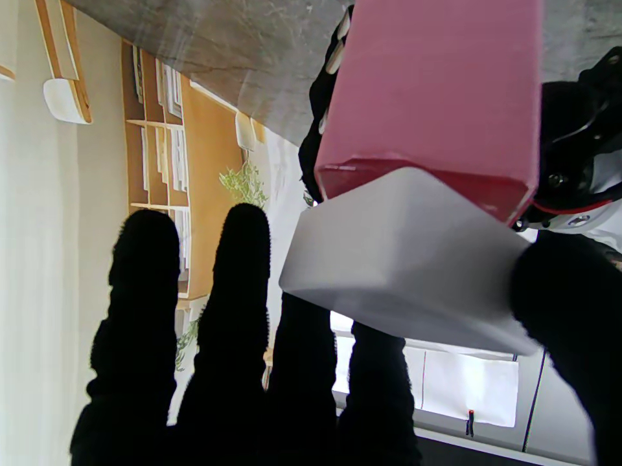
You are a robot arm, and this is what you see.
Depth estimate for the point at (194, 157), please.
=> 0.559 m.
Tell me which of the point at (194, 349) and the scraper at pixel (403, 259) is more distant from the lens.
=> The point at (194, 349).
How much distance separates the camera from the point at (438, 232)?
=> 0.072 m.
